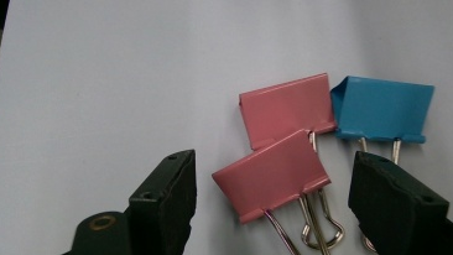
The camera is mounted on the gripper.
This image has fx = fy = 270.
[request] If x were measured leftward from the right edge, which of the blue clip seen at [379, 107] and the image centre would have the higher x, the centre or the object?
A. the object
B. the centre
[reply] B
[request] A person facing the same way as the camera: which side of the blue clip seen at [379, 107] is the pink clip seen at [279, 173] on for them, right or left?
A. left
B. right
[reply] A
